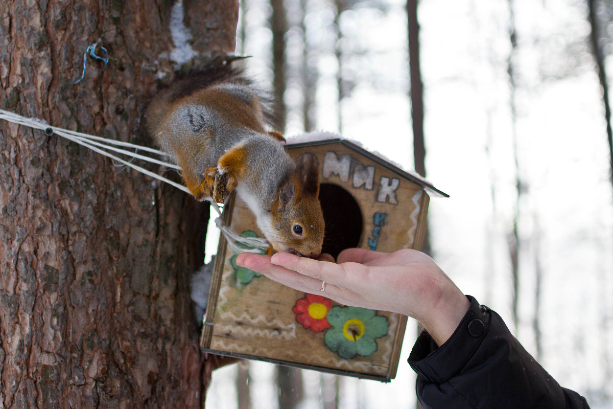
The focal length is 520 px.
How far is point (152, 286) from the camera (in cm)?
46.1
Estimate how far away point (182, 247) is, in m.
0.490
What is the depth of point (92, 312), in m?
0.429
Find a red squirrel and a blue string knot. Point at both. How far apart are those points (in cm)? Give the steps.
Red squirrel: at (239, 153), depth ≈ 40.7 cm
Blue string knot: at (94, 55), depth ≈ 44.6 cm
Gap across the image ≈ 15.5 cm
Depth gap = 44.6 − 40.7 = 3.9 cm
Distance = √(gap across the image² + depth gap²) = √(15.5² + 3.9²) = 16.0 cm
